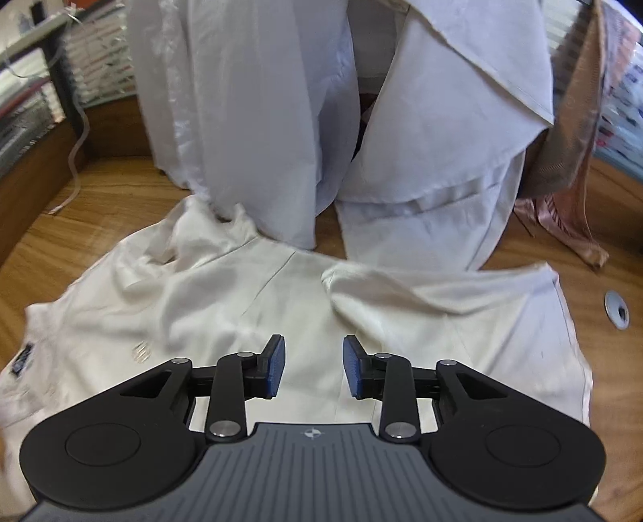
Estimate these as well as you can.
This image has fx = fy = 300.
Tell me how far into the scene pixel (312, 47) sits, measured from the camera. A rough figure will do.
About 23 centimeters.
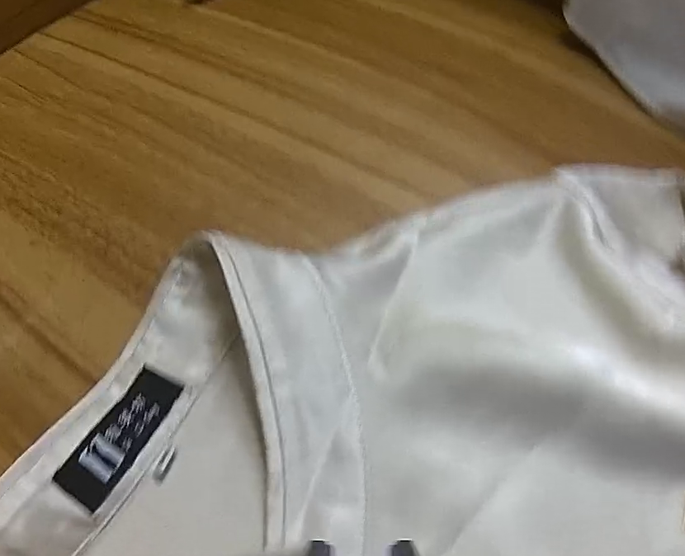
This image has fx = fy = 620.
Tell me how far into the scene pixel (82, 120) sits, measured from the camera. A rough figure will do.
About 30 centimeters.
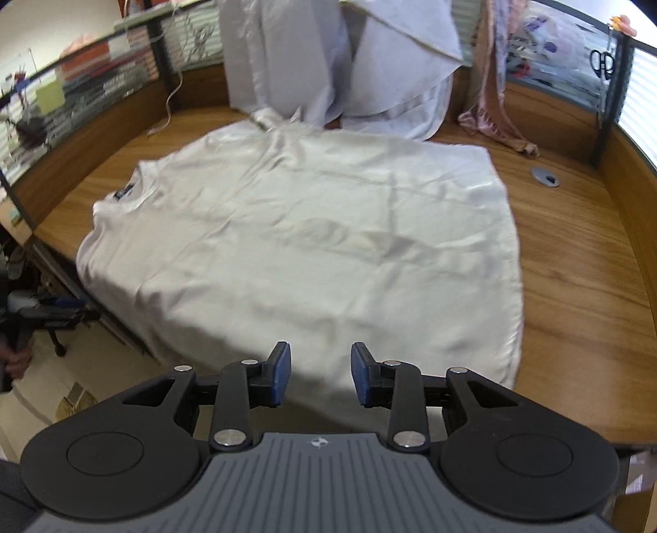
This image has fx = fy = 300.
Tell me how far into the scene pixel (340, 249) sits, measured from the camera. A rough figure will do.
About 37 centimeters.
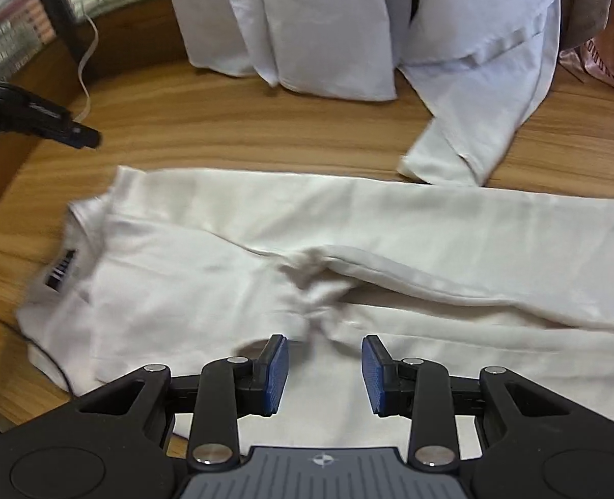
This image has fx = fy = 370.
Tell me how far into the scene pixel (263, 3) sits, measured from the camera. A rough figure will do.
About 42 centimeters.
